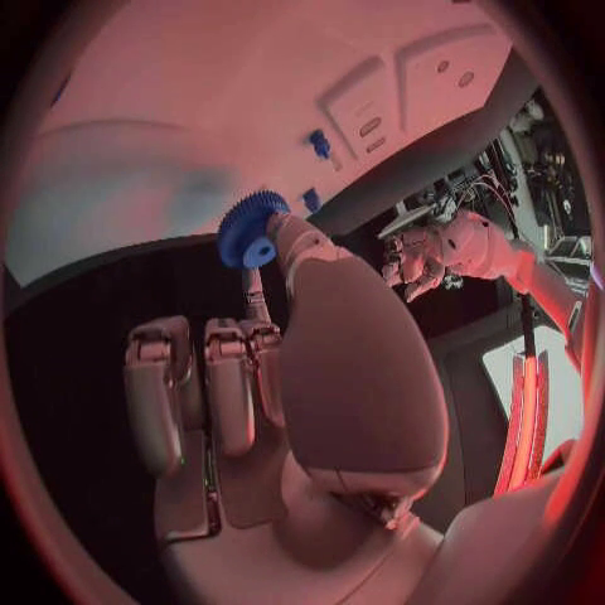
Operator: Measure the spot at (330, 116) to the board at pixel (252, 112), straight line. Round it.
Robot: Roughly 6 cm.
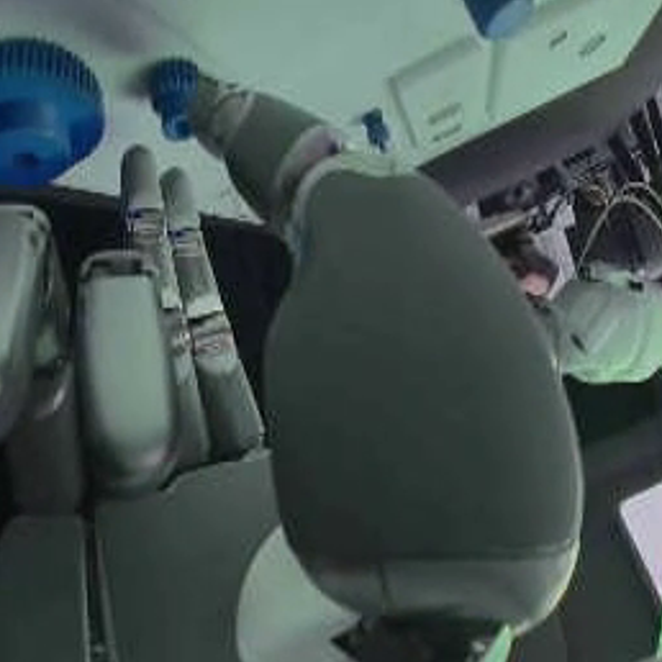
Operator: Measure the blue gear at pixel (24, 109) to the spot at (511, 57), straight line. Round it.
Robot: Roughly 24 cm.
